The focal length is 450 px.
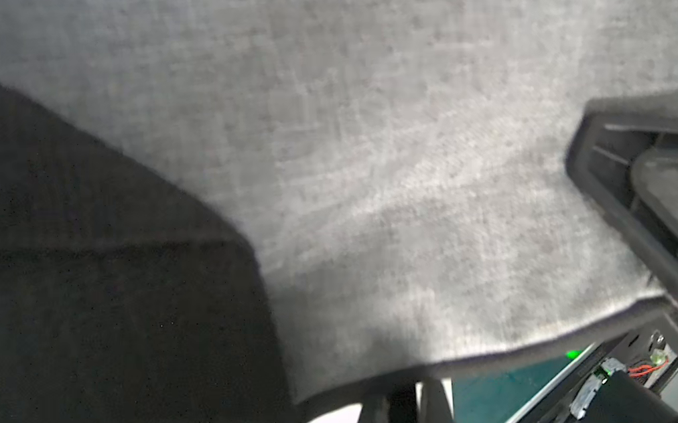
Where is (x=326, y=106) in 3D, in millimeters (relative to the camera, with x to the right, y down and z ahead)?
(-2, -18, 79)

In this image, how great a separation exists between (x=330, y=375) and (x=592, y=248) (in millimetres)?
64

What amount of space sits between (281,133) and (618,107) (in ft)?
0.246

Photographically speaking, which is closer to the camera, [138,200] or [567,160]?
[138,200]

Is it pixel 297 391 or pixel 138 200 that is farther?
pixel 297 391

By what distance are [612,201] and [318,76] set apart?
0.068 m

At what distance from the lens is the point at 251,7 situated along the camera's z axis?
0.237 feet

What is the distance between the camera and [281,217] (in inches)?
3.30

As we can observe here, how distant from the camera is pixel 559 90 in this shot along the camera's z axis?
0.091m

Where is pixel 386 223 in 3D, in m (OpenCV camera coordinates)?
(0.010, 0.002, 0.091)

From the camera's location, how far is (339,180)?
0.278 ft

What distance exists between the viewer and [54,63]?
0.068 meters

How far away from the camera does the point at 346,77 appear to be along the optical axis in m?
0.079

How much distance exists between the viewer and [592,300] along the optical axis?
0.321ft

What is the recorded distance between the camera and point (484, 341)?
97 mm

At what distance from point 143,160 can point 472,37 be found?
0.062 m

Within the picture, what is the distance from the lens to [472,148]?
9.0 centimetres

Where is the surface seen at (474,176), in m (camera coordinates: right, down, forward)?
(0.029, -0.007, 0.092)

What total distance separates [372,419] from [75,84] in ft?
0.236
